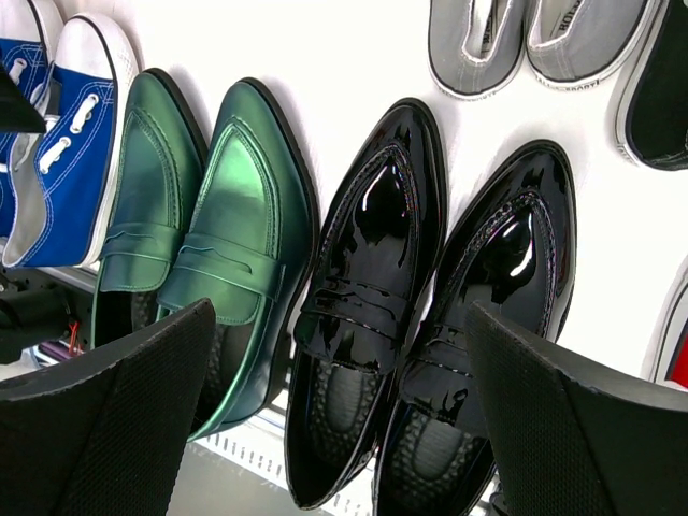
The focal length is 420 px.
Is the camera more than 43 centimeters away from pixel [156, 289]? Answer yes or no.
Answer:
no
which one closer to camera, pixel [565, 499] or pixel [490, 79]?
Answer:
pixel [565, 499]
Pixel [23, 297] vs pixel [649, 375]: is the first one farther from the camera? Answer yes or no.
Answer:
yes
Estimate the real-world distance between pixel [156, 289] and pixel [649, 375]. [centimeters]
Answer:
38.2 centimeters
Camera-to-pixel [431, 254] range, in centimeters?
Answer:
31.5 centimeters
